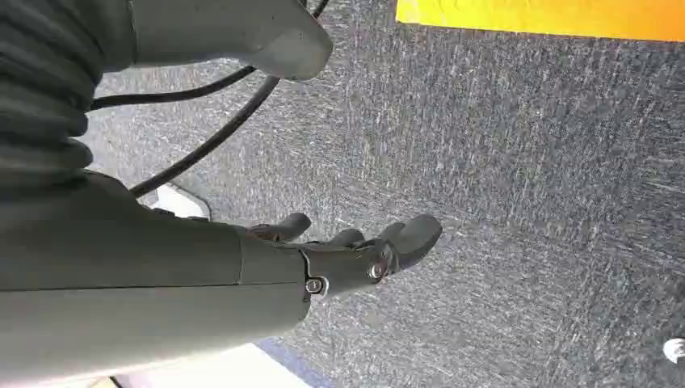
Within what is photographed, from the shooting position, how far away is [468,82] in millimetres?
601

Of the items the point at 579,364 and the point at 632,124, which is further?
the point at 579,364

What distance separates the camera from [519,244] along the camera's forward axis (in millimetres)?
649

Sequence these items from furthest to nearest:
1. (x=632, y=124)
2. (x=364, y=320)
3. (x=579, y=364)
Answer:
(x=364, y=320) > (x=579, y=364) > (x=632, y=124)

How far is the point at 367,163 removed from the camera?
0.786m

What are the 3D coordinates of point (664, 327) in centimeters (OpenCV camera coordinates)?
(51.8, 21.2, 55.9)

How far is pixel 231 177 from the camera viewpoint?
1109 mm

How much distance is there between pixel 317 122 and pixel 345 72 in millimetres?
143

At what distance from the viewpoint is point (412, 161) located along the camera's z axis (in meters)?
0.718

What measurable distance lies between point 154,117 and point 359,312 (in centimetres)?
99.2

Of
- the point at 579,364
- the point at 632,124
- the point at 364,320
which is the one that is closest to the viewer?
the point at 632,124

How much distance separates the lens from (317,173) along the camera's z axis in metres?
0.884

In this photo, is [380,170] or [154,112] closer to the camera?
[380,170]

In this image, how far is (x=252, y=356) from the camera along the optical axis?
1.427m

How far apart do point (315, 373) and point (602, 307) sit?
3.107ft

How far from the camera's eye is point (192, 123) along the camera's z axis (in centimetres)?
114.1

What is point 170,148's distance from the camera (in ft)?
4.199

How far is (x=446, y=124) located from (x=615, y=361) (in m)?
0.524

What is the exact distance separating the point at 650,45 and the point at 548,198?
0.817 feet

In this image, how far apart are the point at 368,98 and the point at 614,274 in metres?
0.540

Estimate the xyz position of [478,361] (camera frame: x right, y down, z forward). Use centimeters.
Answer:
(31.2, 38.1, 80.0)

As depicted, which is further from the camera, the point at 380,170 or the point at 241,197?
the point at 241,197

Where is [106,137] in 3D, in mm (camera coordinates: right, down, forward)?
(-1066, -268, 1559)
